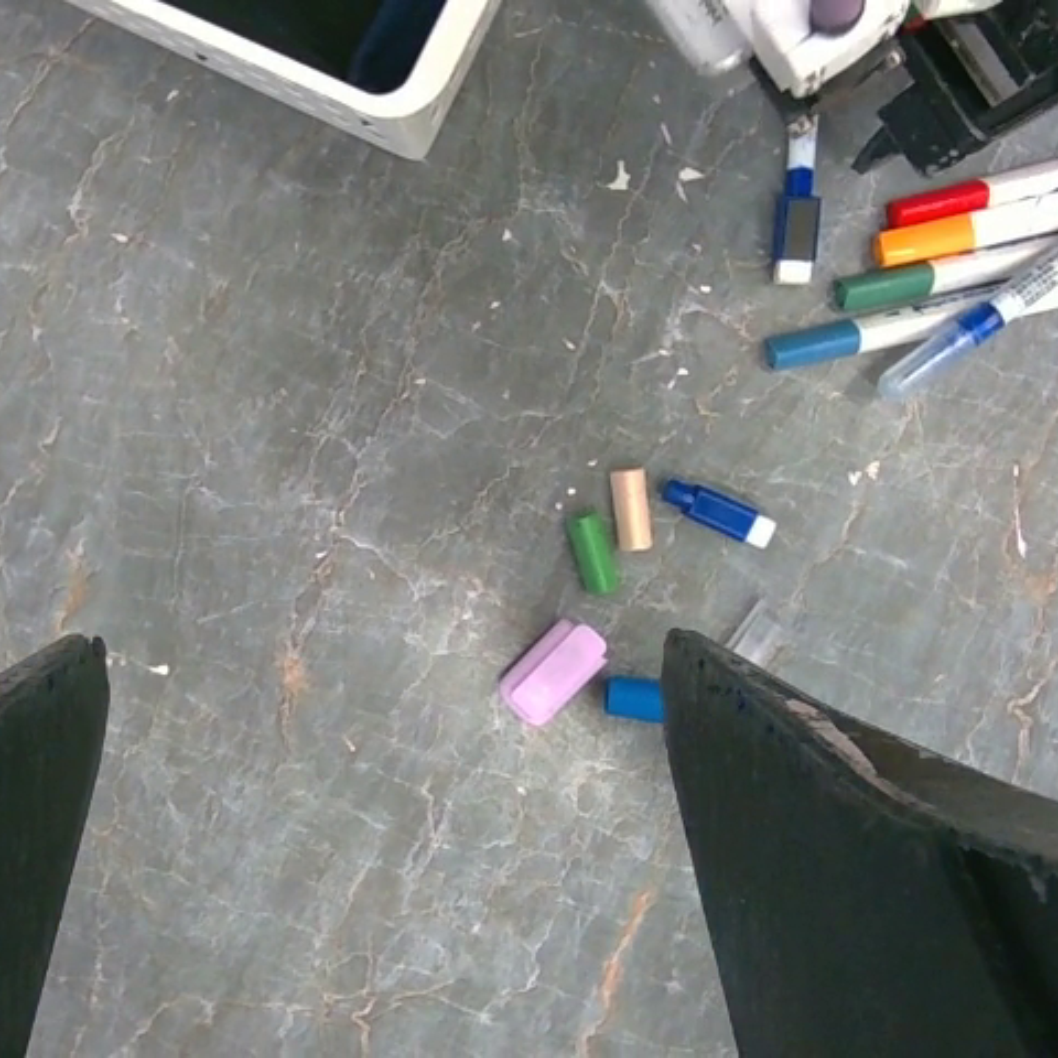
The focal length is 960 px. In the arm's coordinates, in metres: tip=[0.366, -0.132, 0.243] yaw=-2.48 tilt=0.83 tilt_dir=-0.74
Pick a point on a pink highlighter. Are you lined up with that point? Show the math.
Pink highlighter: pixel (560, 660)
Going straight down, the gripper lands at: (492, 539)
Error right in the image ~ 0.026 m
Error up in the image ~ -0.044 m
Image right, in the arm's axes = (cos(yaw), sin(yaw)) = (cos(-2.48), sin(-2.48)) = (-0.789, -0.614)
Image up, in the arm's axes = (-sin(yaw), cos(yaw)) = (0.614, -0.789)
Move = error right * image right + error up * image up = 0.026 * (-0.789, -0.614) + (-0.044) * (0.614, -0.789) = (-0.048, 0.019) m
Target = tip + move = (0.366, -0.132) + (-0.048, 0.019) = (0.318, -0.113) m
Distance to move = sqrt((-0.048)**2 + 0.019**2) = 0.052 m
Lined up (within 0.02 m)? 0.052 >= 0.02, so no
